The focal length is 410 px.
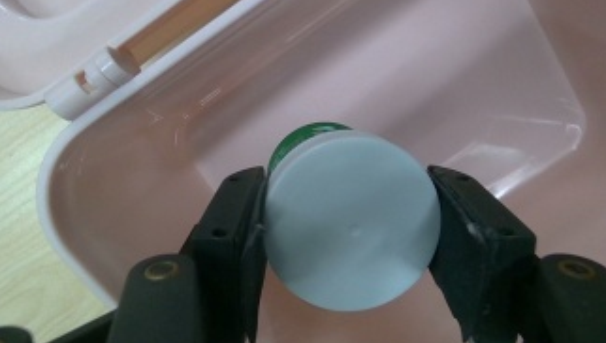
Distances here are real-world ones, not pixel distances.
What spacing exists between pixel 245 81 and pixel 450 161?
127 mm

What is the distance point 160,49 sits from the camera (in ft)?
0.367

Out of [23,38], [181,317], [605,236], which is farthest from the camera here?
[605,236]

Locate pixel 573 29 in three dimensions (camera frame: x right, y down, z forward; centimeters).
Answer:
(14.0, -7.4, 21.0)

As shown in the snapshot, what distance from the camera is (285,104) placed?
227 mm

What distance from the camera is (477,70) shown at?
0.229m

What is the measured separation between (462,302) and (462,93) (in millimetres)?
176

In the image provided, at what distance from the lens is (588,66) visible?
0.216m

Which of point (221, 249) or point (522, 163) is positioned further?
point (522, 163)

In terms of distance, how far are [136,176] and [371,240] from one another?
4.45 inches

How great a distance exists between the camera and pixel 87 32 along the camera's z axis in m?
0.116

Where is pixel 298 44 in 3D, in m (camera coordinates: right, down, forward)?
(-0.003, -0.068, 0.220)

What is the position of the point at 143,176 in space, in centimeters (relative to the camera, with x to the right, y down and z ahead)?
(-6.8, 0.2, 17.5)

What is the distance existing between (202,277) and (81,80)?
2.30 inches

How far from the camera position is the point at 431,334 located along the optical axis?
0.192 m

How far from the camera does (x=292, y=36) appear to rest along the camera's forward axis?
0.219 metres

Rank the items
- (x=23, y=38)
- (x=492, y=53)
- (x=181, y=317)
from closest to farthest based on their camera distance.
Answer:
(x=181, y=317) → (x=23, y=38) → (x=492, y=53)

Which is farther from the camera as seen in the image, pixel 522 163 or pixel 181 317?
pixel 522 163

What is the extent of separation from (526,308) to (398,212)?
0.101 ft

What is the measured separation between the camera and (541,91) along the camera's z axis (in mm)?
234

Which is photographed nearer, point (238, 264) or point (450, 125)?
point (238, 264)

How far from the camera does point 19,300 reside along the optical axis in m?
0.245

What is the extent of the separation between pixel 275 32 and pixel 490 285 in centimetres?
17.8
